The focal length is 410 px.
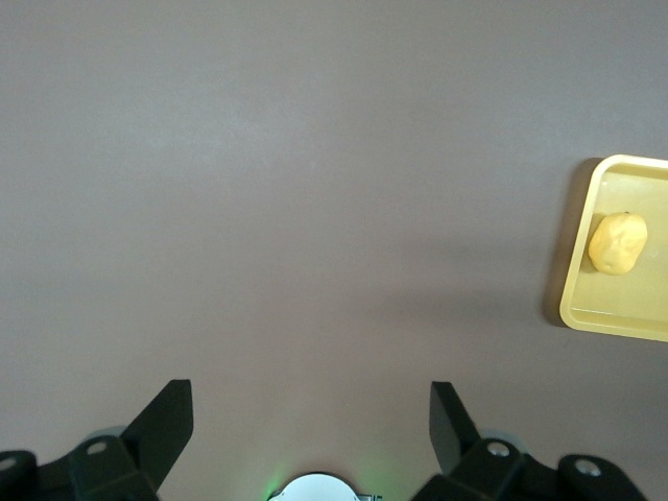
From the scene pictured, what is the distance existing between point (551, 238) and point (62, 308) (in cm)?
79.0

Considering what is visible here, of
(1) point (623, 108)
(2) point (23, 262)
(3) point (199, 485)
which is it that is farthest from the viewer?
(3) point (199, 485)

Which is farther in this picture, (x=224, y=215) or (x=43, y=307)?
(x=43, y=307)

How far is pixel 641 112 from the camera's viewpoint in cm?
57.0

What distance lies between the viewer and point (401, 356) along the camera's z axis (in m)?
0.646

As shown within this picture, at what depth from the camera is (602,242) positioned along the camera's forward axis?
0.573 meters

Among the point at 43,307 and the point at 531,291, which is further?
the point at 43,307

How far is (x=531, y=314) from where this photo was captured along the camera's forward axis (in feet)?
2.049

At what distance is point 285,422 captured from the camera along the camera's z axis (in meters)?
0.676

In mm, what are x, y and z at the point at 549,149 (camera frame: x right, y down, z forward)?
(309, -153, 585)

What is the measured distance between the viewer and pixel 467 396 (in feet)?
2.135

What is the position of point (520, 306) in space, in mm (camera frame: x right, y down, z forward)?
(283, 80, 623)

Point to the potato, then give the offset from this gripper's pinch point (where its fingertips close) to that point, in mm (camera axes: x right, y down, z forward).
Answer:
(619,243), offset (405, -78, 396)

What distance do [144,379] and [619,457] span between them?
0.794 metres

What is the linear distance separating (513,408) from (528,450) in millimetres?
80

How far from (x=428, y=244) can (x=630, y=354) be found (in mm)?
363

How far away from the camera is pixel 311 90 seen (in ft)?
1.931

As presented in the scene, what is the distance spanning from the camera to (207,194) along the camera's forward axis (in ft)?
2.038
